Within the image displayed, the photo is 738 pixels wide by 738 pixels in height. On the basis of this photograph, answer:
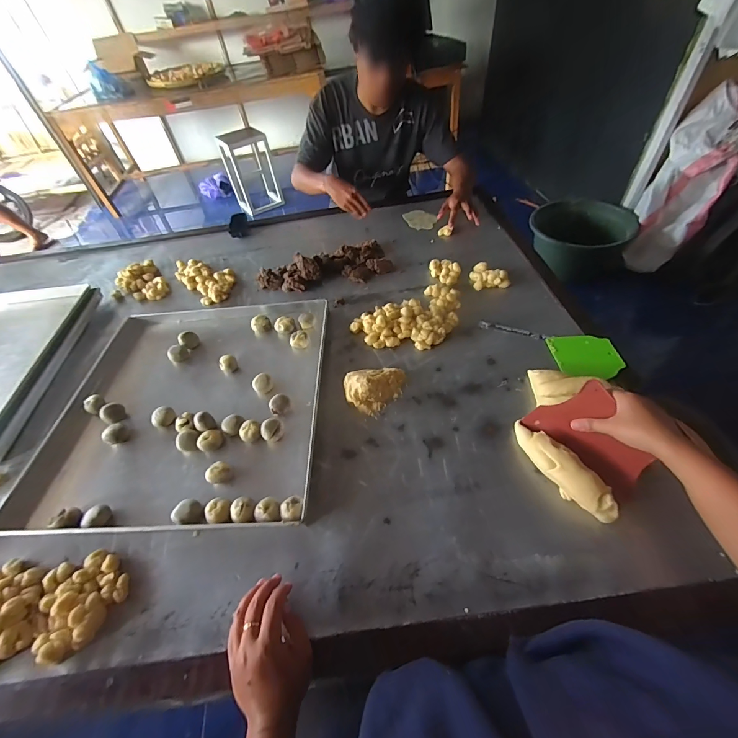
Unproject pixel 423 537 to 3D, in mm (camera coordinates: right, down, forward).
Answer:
(78, 243, 502)

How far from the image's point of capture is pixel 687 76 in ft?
4.971

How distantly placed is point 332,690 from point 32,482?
1.994ft

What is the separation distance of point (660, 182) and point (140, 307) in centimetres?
237.3

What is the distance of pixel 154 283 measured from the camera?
0.963 metres

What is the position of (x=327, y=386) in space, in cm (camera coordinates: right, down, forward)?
(-7.9, 3.4, 66.4)

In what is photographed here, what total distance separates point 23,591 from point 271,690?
39.7 centimetres

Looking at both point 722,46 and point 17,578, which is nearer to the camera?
point 17,578

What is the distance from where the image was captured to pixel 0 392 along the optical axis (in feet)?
2.437

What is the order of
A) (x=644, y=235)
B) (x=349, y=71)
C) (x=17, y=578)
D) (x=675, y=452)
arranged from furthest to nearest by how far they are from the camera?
(x=644, y=235) → (x=349, y=71) → (x=17, y=578) → (x=675, y=452)

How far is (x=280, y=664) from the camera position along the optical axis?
1.247 ft

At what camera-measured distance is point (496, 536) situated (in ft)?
1.598

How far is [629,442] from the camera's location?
0.478 meters

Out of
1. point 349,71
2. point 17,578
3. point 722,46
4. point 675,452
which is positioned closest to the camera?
point 675,452

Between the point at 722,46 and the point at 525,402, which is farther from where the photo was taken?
the point at 722,46

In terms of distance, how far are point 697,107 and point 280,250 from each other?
1982 mm

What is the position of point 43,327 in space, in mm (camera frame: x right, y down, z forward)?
(-809, -104, 864)

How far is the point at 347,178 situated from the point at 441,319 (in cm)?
79.8

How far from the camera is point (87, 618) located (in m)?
0.459

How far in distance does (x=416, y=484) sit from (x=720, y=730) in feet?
1.279

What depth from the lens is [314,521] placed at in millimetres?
516

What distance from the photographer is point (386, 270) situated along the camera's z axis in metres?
0.922
